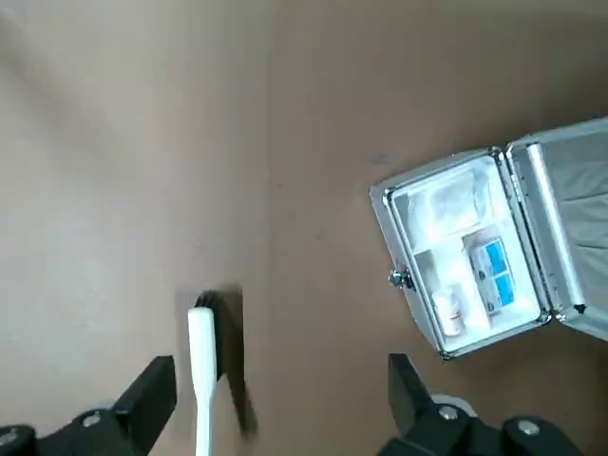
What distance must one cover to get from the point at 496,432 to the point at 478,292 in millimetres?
451

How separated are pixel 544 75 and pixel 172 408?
664 mm

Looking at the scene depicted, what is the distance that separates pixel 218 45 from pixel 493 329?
56.9 centimetres

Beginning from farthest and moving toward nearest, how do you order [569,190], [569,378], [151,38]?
1. [569,378]
2. [151,38]
3. [569,190]

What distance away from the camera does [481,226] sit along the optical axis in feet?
1.620

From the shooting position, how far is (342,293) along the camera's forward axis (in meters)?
0.602

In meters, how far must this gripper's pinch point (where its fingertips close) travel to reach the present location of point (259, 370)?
0.504

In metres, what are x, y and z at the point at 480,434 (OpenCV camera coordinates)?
(0.045, 0.053, 0.094)

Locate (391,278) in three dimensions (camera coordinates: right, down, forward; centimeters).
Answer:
(12.0, 6.8, 51.1)

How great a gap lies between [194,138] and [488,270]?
0.473 m

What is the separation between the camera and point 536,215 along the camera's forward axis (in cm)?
46.4

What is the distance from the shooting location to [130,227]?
585mm

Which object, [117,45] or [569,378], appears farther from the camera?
[569,378]

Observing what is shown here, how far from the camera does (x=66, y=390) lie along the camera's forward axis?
0.622 meters

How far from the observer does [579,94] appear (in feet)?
1.842

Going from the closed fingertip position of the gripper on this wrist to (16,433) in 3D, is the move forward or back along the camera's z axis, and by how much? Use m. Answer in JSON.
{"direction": "back", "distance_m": 0.063}

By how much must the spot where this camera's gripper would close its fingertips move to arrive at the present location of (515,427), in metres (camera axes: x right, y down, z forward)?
(0.060, -0.006, -0.066)

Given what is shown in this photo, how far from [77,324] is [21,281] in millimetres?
112

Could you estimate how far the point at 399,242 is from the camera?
0.478 meters

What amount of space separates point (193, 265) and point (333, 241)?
0.755 feet

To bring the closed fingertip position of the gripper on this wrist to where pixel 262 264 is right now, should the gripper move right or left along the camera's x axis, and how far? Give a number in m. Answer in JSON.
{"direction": "left", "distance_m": 0.060}

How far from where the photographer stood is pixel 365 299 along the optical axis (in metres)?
0.604

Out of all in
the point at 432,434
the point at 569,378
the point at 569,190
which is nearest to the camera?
the point at 432,434

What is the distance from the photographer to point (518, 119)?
566 millimetres

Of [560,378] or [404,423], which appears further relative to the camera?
[560,378]

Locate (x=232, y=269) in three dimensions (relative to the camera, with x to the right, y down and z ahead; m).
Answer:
(-0.118, 0.064, 0.596)

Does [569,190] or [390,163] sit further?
[390,163]
